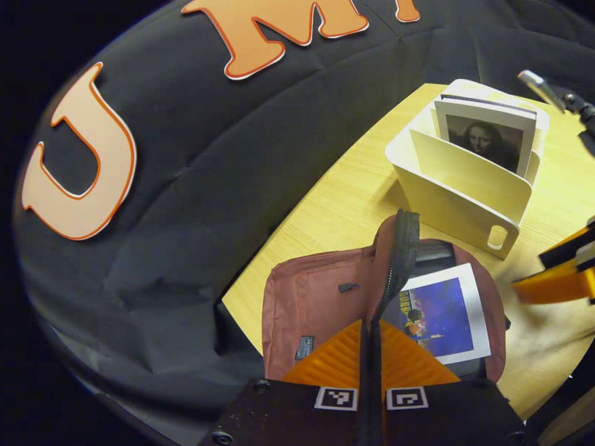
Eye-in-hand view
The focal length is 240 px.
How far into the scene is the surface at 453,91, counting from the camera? It's about 0.342 metres away.
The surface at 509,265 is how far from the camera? It's roughly 0.257 metres from the lens.
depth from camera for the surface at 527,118 Close to 0.150 metres.
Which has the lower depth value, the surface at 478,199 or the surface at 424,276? The surface at 424,276 is in front.
